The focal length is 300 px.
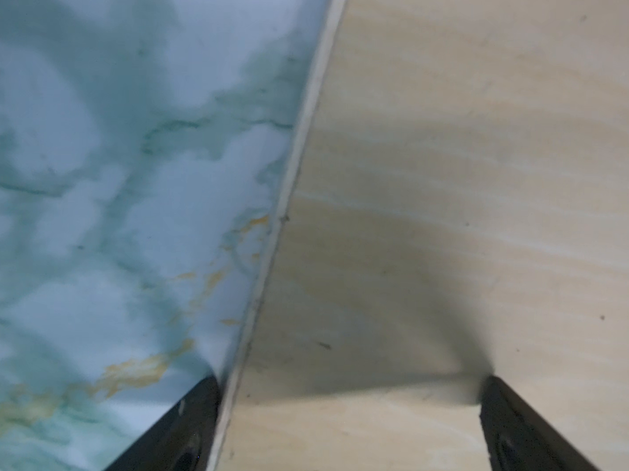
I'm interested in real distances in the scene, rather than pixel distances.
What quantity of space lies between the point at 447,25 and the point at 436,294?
62mm

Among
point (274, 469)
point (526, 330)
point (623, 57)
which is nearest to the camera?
point (623, 57)

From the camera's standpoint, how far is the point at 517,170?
0.223ft

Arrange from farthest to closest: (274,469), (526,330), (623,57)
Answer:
(274,469) > (526,330) > (623,57)

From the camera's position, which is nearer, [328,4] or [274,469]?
[328,4]

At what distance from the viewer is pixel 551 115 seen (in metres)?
0.063

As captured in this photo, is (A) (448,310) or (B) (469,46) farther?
(A) (448,310)

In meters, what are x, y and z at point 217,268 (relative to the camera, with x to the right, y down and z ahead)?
(-0.025, 0.008, 0.083)

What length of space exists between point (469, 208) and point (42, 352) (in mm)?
125

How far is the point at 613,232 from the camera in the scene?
7.2cm

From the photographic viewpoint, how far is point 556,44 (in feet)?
0.191

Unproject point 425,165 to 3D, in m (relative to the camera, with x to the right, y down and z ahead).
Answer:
(0.027, -0.016, 0.069)

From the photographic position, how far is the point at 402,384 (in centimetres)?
9.7

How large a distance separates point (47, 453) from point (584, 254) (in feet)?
0.579

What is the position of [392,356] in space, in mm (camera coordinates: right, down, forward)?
(25, 35, 92)

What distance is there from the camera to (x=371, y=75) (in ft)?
0.207

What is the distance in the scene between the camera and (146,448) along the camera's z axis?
0.071 metres

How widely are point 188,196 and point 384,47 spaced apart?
5.6 cm

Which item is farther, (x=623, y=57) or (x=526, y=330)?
(x=526, y=330)

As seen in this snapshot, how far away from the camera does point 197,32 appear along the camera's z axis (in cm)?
6.3

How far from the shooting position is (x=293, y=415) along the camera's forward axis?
0.104m

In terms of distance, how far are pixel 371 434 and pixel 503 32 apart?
0.119 meters

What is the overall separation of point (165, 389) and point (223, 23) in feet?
0.317
